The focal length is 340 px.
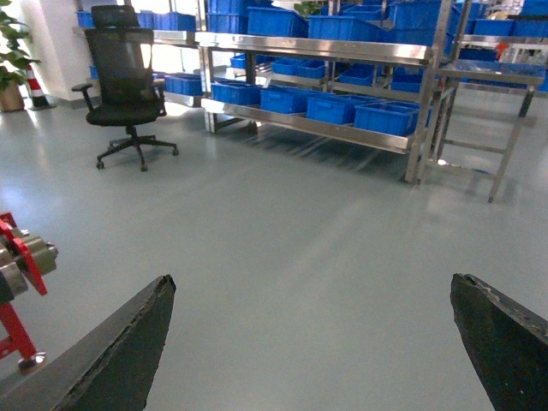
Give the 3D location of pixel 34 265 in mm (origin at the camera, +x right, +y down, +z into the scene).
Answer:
(-414, 90, 575)

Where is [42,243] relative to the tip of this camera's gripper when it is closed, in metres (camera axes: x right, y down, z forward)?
(-0.389, 0.027, 0.444)

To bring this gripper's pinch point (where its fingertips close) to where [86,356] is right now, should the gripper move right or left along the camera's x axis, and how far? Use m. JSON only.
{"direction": "left", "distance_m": 0.048}

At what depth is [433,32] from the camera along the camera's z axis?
7.628ft

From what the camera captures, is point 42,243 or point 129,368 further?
point 42,243

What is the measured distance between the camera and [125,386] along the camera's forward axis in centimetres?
7.5

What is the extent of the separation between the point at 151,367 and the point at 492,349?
0.277 ft

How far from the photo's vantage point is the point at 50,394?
0.06m

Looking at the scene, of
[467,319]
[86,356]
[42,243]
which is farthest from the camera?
[42,243]

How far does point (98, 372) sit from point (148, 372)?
0.075 feet

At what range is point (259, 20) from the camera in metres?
2.47

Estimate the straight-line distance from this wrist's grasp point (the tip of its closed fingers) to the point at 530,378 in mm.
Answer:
53

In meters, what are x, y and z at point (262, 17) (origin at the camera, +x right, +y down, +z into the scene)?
(-0.134, -1.390, 2.446)

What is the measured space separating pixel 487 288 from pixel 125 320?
3.53 inches

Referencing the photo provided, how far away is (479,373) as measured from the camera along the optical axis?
3.51 inches

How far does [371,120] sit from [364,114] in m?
0.06

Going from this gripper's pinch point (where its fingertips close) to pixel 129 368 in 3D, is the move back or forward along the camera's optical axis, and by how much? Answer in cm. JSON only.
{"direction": "back", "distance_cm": 2.5}

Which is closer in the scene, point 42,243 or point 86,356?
point 86,356

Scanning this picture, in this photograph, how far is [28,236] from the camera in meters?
0.57

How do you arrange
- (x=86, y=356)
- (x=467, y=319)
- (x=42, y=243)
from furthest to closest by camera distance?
(x=42, y=243), (x=467, y=319), (x=86, y=356)

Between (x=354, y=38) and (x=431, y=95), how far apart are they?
0.63 m

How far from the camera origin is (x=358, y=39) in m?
2.32

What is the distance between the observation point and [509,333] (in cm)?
7.8

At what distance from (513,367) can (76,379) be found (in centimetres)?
9.1

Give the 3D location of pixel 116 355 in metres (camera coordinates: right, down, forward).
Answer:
(-0.034, 0.030, 0.071)

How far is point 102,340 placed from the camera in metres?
0.07
